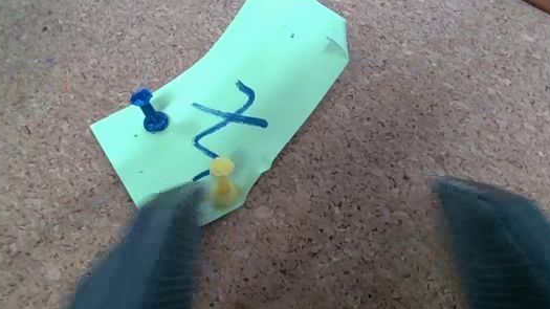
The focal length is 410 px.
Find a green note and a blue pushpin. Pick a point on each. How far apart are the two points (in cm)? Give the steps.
Green note: pixel (236, 107), depth ≈ 12.8 cm
Blue pushpin: pixel (156, 123), depth ≈ 12.4 cm
Difference across the image ≈ 2.4 cm
Depth difference = 12.8 - 12.4 = 0.4 cm
Total distance = √(difference across the image² + depth difference²) = √(2.4² + 0.4²) = 2.4 cm
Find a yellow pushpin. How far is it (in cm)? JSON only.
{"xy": [224, 196], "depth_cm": 11.0}
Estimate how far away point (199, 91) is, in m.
0.13
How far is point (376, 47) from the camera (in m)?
0.14
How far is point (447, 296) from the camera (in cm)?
9.8
